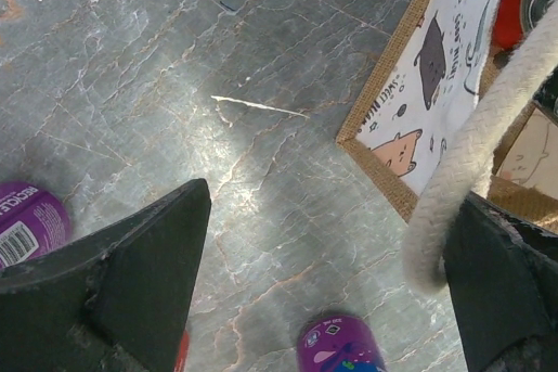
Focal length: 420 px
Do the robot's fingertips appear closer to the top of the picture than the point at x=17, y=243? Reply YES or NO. YES
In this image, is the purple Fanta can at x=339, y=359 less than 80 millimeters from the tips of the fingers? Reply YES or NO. NO
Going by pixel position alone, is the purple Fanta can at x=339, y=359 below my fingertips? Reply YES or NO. YES
